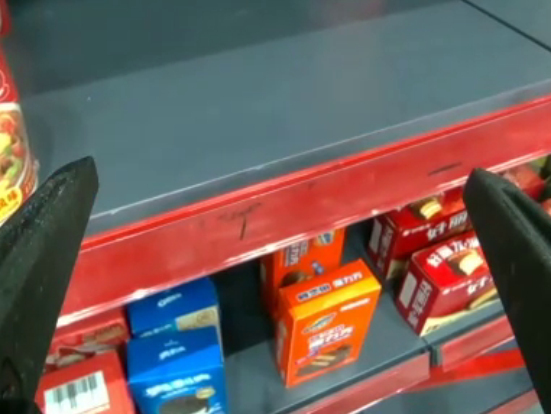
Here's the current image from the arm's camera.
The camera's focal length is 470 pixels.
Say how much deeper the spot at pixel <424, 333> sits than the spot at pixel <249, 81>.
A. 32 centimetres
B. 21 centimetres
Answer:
A. 32 centimetres
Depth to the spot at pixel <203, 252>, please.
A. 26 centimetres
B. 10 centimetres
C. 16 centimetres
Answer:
A. 26 centimetres
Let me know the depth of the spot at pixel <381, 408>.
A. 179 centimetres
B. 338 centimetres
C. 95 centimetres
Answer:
C. 95 centimetres
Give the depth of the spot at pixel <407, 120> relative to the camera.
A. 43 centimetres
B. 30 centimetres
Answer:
B. 30 centimetres
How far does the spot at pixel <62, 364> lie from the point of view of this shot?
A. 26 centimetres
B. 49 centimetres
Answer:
B. 49 centimetres
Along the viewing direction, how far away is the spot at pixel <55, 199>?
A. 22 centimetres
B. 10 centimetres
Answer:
B. 10 centimetres
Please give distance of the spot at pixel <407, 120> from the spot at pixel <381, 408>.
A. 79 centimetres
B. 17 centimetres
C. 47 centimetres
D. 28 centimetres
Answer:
A. 79 centimetres
